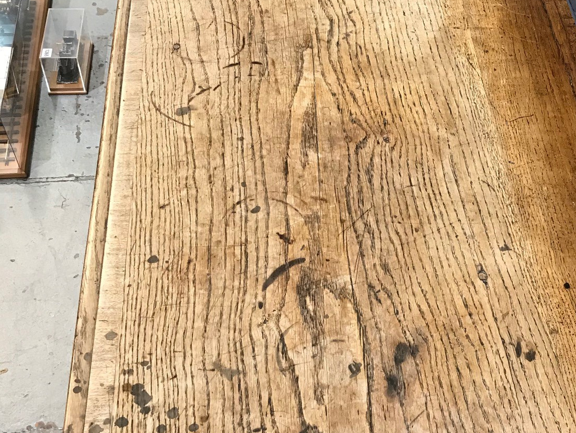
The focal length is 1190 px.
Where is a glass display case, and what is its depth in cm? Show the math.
Position in the image: (67, 52)
Opposite edges: (67, 9), (67, 93)
Size in the image = 93 − 9 = 84 px
Physical size ≈ 16.1 cm
Distance from the camera = focal length × physical size ÷ size in the image = 1190 × 16.1 ÷ 84 = 228.1 cm
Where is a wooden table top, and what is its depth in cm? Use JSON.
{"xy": [368, 276], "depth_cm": 126.2}
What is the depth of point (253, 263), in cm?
126.0
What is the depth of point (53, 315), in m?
1.95
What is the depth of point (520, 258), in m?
1.29
